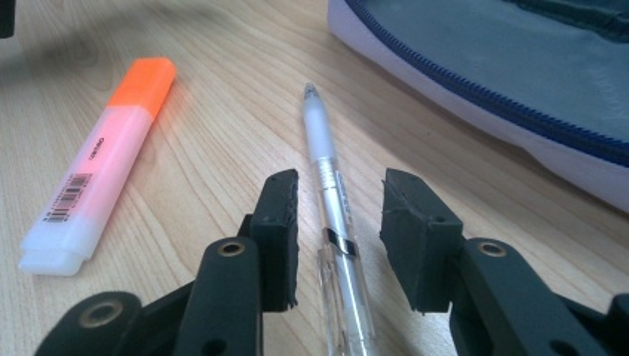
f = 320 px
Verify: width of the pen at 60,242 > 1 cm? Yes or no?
Yes
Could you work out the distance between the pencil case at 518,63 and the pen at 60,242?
21.5 cm
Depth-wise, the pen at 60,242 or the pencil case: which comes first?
The pen
